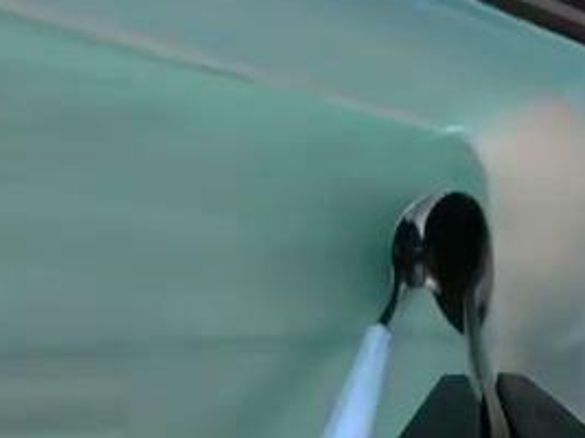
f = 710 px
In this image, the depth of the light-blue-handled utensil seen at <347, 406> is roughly 9.0 inches.
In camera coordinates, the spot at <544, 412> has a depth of 3.3 inches.
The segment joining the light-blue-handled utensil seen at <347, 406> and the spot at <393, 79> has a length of 4.8 inches.
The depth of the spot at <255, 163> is 9.3 inches.
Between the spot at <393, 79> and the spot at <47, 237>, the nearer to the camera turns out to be the spot at <47, 237>.
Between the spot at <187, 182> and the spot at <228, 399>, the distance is 2.6 inches.
